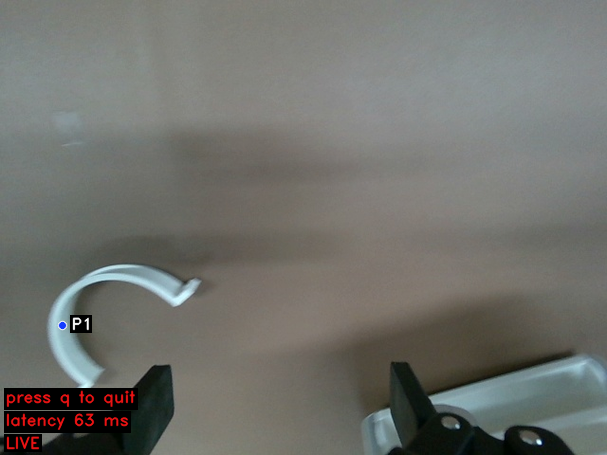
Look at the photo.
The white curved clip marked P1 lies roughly 348 millimetres from the fingertips.
